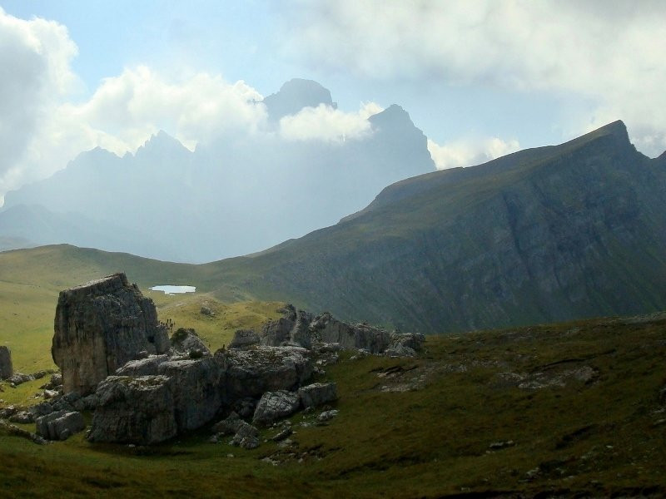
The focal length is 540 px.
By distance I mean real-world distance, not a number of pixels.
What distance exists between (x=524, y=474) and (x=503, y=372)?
30.5m

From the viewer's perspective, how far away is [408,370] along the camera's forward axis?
256ft

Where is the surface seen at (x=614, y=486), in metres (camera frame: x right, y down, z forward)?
(16.50, 13.92, 31.81)

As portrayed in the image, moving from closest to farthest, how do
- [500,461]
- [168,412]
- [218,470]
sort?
[500,461]
[218,470]
[168,412]

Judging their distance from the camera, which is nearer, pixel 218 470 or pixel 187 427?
pixel 218 470

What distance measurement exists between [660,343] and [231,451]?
50153 millimetres

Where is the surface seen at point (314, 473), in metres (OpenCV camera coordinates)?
(-1.68, 20.08, 48.62)

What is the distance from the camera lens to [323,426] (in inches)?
2467

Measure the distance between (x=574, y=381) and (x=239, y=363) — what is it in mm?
43415

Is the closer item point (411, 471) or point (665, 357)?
point (411, 471)

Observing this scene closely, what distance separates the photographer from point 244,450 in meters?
58.8

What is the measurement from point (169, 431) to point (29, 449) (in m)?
16.5

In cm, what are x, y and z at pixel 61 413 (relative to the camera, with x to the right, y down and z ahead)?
(-3430, 2075, 6856)

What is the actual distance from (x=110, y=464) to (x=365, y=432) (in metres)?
24.5

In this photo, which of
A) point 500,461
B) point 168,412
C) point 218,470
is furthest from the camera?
point 168,412

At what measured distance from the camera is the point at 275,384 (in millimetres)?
76375

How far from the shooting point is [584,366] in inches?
2448

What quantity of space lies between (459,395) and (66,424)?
46844mm

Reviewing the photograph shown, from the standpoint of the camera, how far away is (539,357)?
233 ft

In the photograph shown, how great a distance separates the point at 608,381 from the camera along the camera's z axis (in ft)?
181

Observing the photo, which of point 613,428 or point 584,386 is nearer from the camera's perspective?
point 613,428

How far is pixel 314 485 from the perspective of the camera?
44.1m

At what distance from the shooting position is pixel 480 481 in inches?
1521
